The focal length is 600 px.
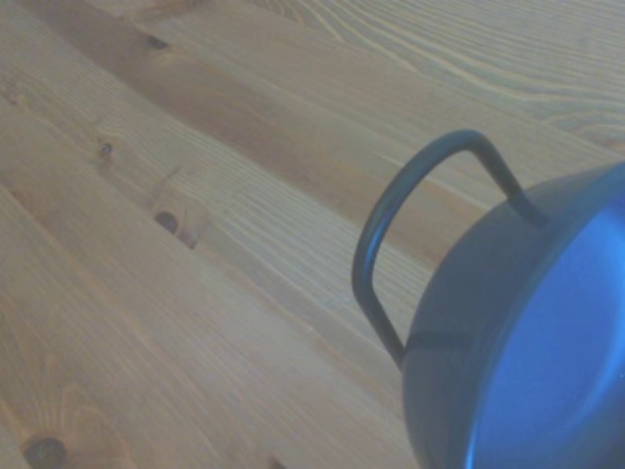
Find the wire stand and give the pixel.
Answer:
(376,245)

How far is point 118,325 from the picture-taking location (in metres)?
0.317

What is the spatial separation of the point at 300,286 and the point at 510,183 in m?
0.142

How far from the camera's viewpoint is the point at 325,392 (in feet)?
0.838

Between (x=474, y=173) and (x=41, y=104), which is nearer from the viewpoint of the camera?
(x=474, y=173)

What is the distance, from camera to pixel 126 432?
0.291 metres

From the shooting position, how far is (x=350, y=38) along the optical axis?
0.321m

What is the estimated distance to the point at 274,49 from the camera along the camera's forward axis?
34.2 centimetres

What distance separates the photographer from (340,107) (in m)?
0.307

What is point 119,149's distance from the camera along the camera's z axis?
1.202 feet

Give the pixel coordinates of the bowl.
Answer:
[527, 342]

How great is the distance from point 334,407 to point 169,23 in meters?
0.271

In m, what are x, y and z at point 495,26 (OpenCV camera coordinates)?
(0.087, -0.100, 0.285)

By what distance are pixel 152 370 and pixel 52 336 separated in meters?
0.075

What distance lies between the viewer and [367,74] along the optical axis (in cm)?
30.7

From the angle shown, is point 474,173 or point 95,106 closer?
point 474,173

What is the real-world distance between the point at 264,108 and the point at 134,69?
0.112 meters

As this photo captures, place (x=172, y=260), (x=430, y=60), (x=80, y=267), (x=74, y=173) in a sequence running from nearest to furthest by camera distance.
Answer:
(x=430, y=60), (x=172, y=260), (x=80, y=267), (x=74, y=173)

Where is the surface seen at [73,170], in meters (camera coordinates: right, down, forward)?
(-0.147, -0.042, 0.377)
